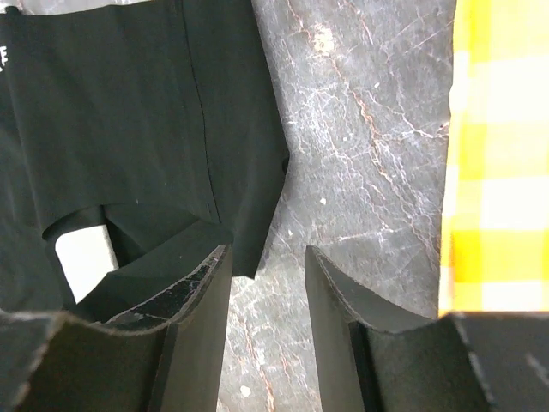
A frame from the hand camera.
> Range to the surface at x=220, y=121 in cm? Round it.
18 centimetres
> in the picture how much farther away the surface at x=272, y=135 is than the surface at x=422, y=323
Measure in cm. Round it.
11 centimetres
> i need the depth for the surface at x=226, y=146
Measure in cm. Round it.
18 centimetres
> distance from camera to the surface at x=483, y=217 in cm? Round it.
16 centimetres
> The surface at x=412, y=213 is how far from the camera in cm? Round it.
17 centimetres
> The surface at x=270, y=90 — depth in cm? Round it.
17 centimetres
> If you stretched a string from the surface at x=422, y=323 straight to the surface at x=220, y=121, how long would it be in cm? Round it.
14 centimetres
